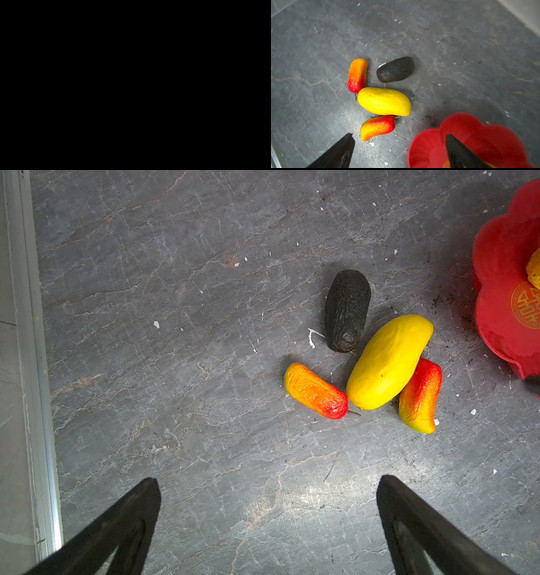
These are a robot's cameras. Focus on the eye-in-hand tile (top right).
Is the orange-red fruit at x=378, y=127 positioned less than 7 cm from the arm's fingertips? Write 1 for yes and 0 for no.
0
